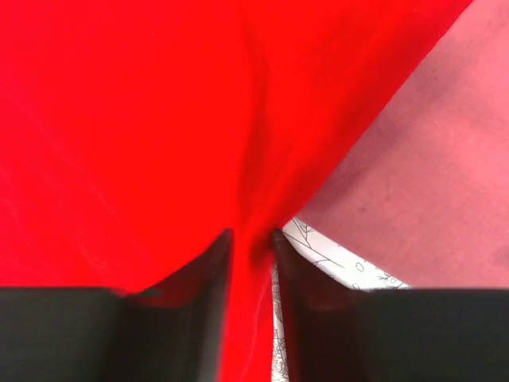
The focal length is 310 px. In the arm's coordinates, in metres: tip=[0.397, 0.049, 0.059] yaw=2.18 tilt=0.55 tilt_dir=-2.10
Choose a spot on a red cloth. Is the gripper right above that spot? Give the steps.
Red cloth: pixel (163, 123)
Where the gripper would land: (260, 218)
Gap right in the image ~ -0.069 m
Gap up in the image ~ 0.042 m
Image right, in the arm's axes = (cos(yaw), sin(yaw)) = (cos(2.18), sin(2.18)) = (-0.572, 0.820)
Image up, in the arm's axes = (-sin(yaw), cos(yaw)) = (-0.820, -0.572)
Move = gap right * image right + gap up * image up = -0.069 * (-0.572, 0.820) + 0.042 * (-0.820, -0.572) = (0.005, -0.081) m
New position = tip + move = (0.397, 0.049) + (0.005, -0.081) = (0.402, -0.032) m
Distance to move = sqrt(0.005**2 + (-0.081)**2) = 0.081 m
Lined up (within 0.02 m)? 0.081 >= 0.02, so no
